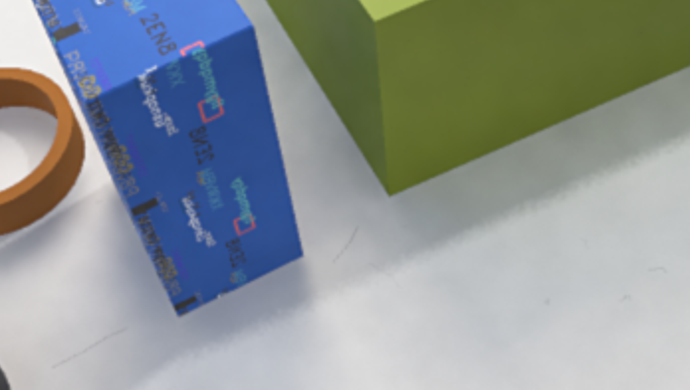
The spot at (453, 48) is how far from the camera?

The spot at (453, 48) sits about 0.422 meters away.

The spot at (286, 264) is how far from the camera?

The spot at (286, 264) sits about 0.470 meters away.

The spot at (2, 82) is how far from the camera?

The spot at (2, 82) sits about 0.520 meters away.

The spot at (250, 32) is how far from the camera?

The spot at (250, 32) sits about 0.346 meters away.

The spot at (617, 28) is how far from the camera?

The spot at (617, 28) sits about 0.464 meters away.

The spot at (209, 212) is how far from the camera?

The spot at (209, 212) sits about 0.411 meters away.

How far off is the spot at (421, 181) from the spot at (453, 48)?

The distance is about 0.086 meters.

distance from camera to the spot at (421, 181)?

Somewhere near 0.489 meters.

